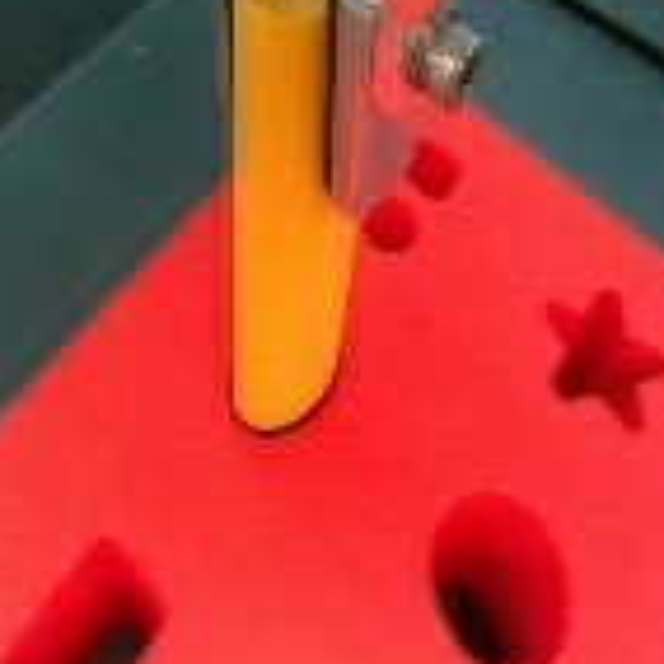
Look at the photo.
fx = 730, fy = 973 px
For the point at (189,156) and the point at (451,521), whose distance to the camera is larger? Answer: the point at (189,156)
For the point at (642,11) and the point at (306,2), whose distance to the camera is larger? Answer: the point at (642,11)
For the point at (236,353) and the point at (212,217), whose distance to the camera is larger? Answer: the point at (212,217)
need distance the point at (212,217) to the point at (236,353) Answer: ~5.1 centimetres
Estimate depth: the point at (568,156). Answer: ~33.1 centimetres
